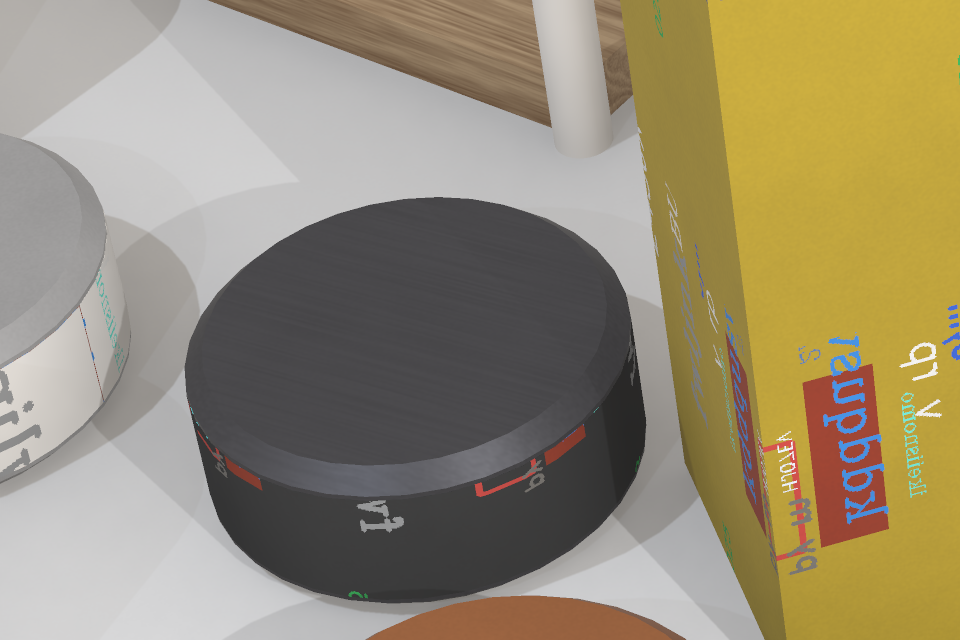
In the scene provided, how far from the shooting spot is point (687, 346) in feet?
2.54

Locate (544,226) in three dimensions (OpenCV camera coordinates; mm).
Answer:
(12, -18, 821)

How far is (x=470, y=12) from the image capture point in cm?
91.3

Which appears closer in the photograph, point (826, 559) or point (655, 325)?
point (826, 559)

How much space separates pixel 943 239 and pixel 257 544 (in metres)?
0.16

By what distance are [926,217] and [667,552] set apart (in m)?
0.12

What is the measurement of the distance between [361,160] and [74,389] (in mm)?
98

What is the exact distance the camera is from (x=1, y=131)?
92.7 centimetres

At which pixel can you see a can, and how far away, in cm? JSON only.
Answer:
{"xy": [417, 400], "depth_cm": 78.7}

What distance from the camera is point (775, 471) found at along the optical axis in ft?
2.38

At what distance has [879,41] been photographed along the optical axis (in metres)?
0.68

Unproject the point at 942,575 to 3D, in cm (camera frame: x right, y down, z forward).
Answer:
(8.1, 4.5, 75.2)

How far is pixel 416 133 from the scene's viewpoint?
907mm

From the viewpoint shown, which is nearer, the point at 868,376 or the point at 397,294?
the point at 868,376

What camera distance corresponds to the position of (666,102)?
2.381ft

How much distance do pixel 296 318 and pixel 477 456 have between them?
0.180ft

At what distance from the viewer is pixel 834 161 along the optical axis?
0.69 m

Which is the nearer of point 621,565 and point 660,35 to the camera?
point 660,35
